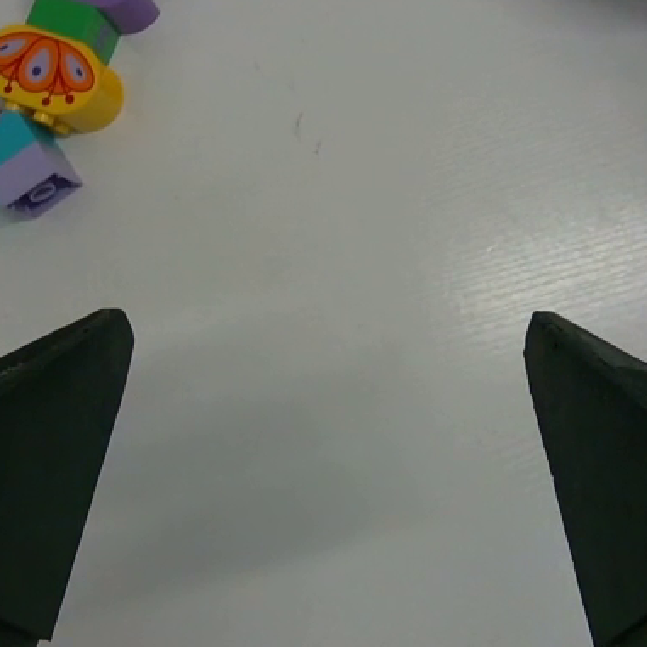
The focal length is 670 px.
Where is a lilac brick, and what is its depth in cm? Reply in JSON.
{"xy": [36, 175], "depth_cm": 31.7}
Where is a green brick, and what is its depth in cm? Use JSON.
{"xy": [60, 14], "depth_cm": 32.7}
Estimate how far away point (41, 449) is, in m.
0.110
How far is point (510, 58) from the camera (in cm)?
34.5
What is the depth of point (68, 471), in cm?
12.0
